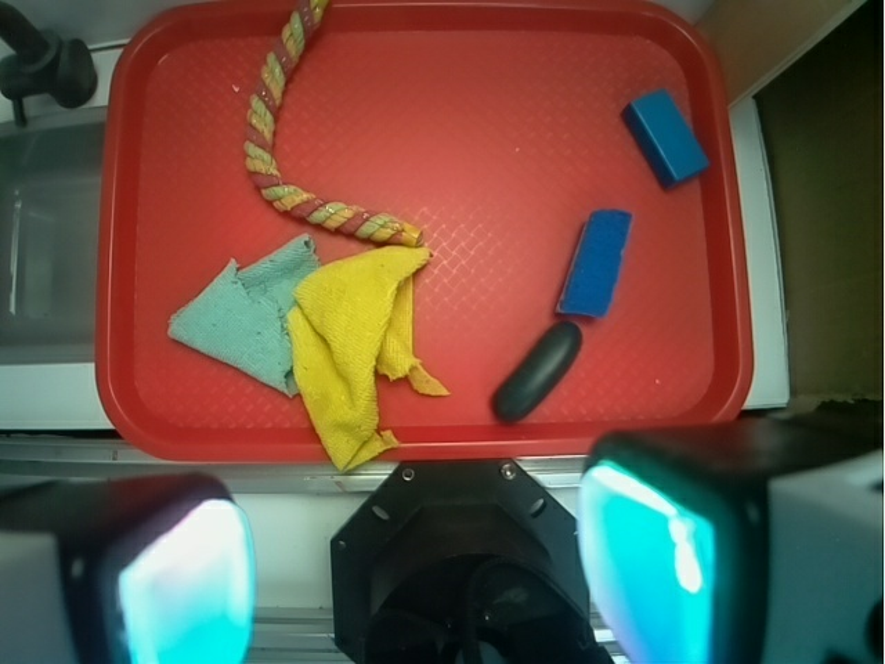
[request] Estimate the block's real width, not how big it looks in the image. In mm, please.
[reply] 35 mm.
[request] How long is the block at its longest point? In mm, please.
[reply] 62 mm.
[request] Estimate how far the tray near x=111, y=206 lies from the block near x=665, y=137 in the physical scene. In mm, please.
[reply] 359 mm.
